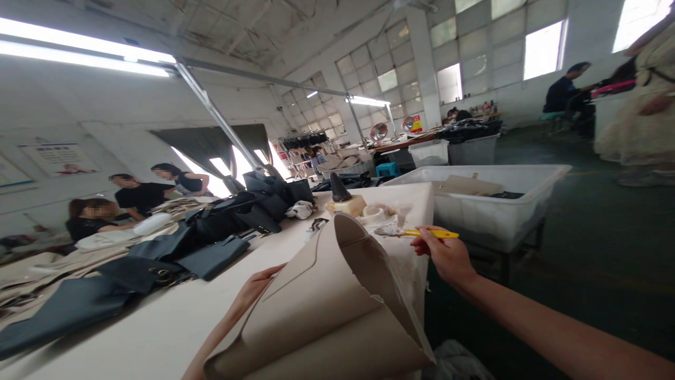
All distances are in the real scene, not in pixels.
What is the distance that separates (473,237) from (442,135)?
109.10 inches

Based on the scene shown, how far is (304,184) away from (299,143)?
6.716m

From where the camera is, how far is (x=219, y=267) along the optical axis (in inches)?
21.63

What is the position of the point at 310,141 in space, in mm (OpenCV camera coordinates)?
(-1373, -3023, 7572)

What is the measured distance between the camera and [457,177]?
44.99 inches

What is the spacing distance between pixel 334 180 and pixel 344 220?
0.697 feet

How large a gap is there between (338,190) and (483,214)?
0.624m

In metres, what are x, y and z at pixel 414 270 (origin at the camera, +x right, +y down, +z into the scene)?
(0.151, 0.217, 0.348)

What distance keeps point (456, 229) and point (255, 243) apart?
0.957 metres

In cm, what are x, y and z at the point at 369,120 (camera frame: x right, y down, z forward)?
(134.2, -444.0, 784.9)

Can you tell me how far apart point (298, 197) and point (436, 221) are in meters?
0.795

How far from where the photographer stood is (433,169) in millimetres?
1299

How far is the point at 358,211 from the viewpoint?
1.889ft

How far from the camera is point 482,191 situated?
96.5 centimetres

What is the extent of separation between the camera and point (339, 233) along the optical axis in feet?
1.353

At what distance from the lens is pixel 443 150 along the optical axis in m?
2.403

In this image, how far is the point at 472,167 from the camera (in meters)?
1.075

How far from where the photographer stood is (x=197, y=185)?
2262 millimetres
